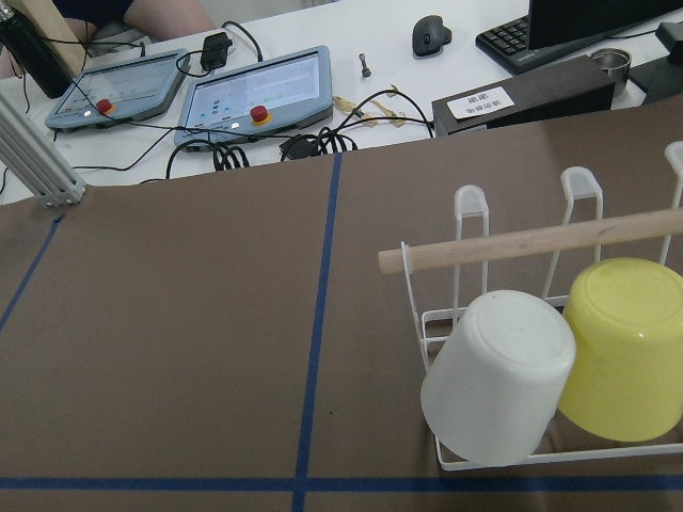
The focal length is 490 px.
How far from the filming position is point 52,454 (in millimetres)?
455

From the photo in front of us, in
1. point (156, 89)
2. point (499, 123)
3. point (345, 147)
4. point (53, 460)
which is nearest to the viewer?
point (53, 460)

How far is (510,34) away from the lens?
0.859m

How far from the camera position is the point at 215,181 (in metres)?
0.659

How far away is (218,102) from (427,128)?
411 mm

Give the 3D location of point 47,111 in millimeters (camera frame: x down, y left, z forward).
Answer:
(-341, 704, 1173)

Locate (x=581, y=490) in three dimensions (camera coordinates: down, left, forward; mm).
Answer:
(161, -163, 336)

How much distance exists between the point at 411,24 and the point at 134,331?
2.677 ft

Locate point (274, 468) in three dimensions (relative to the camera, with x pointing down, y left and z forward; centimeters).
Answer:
(17.3, 5.5, 39.7)

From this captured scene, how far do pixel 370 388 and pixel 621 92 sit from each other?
596mm

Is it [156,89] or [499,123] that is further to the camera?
[156,89]

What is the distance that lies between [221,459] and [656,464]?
12.86 inches

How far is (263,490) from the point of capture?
0.389m

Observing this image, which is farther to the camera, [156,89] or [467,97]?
[156,89]

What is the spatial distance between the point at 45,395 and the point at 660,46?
0.966 metres

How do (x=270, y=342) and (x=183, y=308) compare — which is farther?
(x=183, y=308)

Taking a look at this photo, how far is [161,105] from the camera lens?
1001 mm

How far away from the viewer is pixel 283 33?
1.114 metres

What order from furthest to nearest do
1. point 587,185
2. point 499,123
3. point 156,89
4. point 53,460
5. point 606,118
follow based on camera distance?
point 156,89, point 499,123, point 606,118, point 53,460, point 587,185

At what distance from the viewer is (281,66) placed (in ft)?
3.156

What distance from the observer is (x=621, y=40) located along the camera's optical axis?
2.612 ft

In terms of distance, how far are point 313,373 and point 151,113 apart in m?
0.783

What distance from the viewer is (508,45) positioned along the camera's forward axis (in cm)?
84.0
